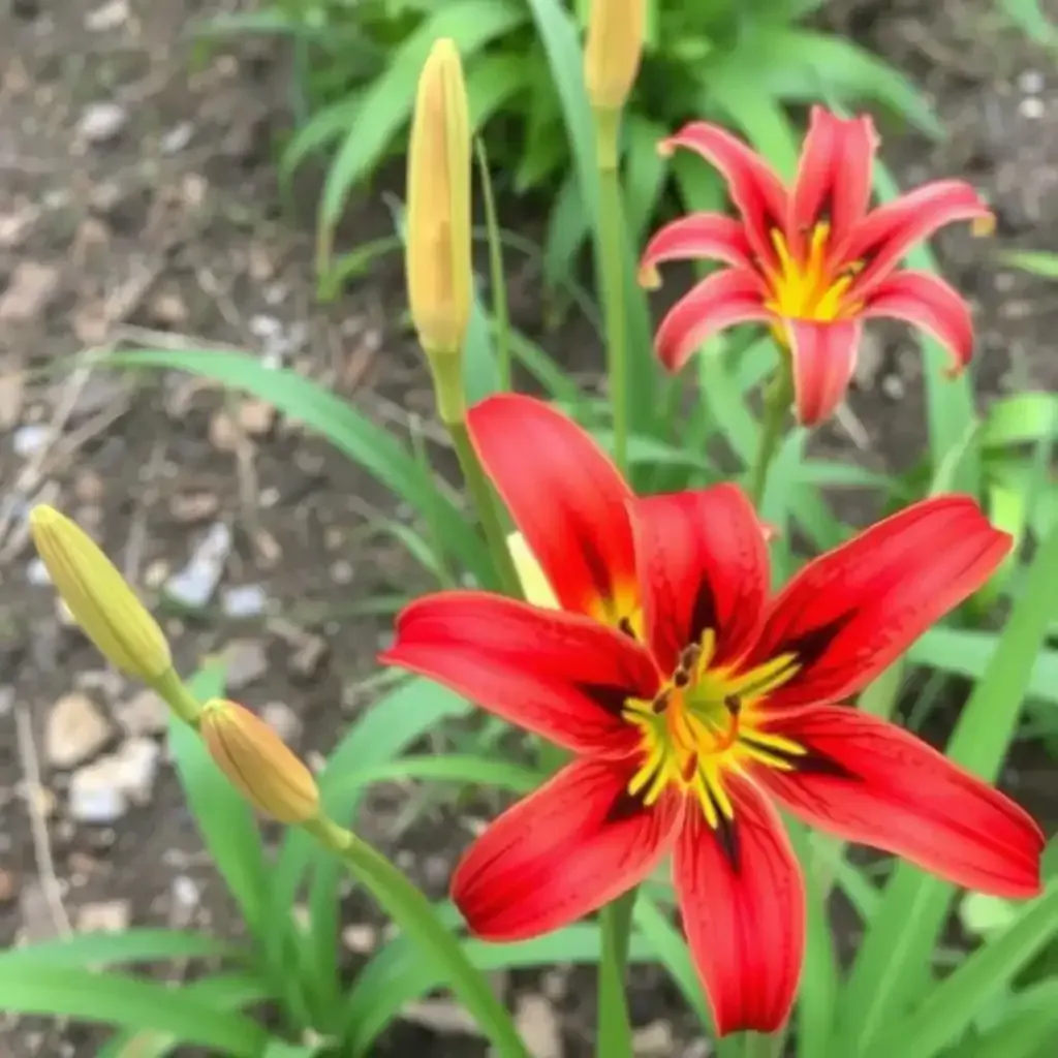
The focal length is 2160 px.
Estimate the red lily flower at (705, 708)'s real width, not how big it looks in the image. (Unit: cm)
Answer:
15.0 centimeters
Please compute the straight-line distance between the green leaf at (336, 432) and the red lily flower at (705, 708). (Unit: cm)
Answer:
21.9 centimeters
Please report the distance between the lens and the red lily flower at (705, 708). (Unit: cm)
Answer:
46.5 centimeters
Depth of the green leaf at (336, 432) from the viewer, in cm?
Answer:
65.0 centimeters
